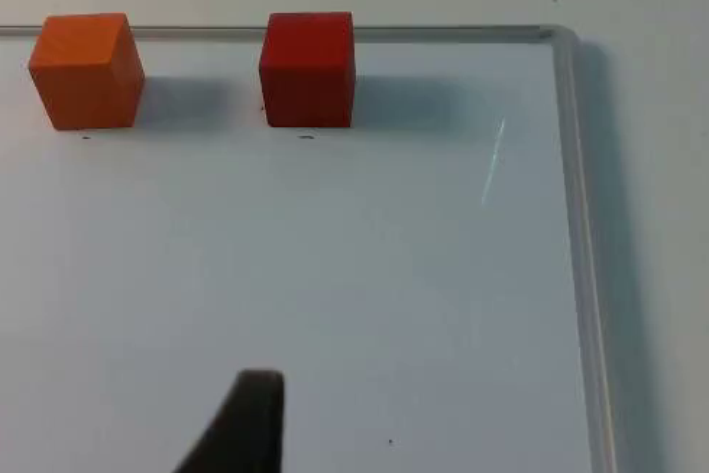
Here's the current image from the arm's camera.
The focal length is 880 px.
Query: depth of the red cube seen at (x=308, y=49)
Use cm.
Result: 49.8 cm
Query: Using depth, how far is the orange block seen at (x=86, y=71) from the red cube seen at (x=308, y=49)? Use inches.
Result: 5.1 in
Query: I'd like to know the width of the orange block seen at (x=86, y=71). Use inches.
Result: 2.7 in
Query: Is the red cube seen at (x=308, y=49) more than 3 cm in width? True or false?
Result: true
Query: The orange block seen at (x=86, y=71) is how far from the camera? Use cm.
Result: 50.8 cm
